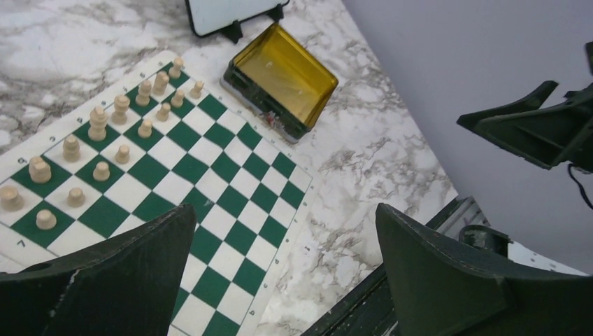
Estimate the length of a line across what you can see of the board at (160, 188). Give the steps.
Real size ≈ 33.8 cm
Opposite edges: (40, 132), (289, 249)
Size in the image = √((289 - 40)² + (249 - 132)²) = 275 px
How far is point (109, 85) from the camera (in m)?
0.400
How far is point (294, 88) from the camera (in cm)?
60.0
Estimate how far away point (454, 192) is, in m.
0.790
